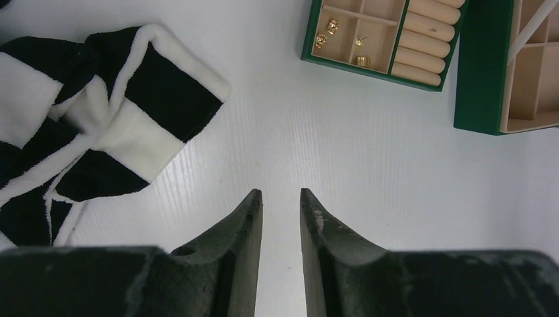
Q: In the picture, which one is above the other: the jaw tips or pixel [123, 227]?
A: the jaw tips
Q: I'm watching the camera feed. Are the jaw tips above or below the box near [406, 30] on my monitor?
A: below
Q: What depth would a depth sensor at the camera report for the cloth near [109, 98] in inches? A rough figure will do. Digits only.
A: 10
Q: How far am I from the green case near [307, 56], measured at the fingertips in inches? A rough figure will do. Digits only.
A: 7
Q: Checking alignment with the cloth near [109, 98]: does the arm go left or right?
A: left
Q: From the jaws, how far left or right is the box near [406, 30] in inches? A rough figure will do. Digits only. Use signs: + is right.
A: 5
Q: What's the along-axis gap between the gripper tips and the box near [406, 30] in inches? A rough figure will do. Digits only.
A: 8
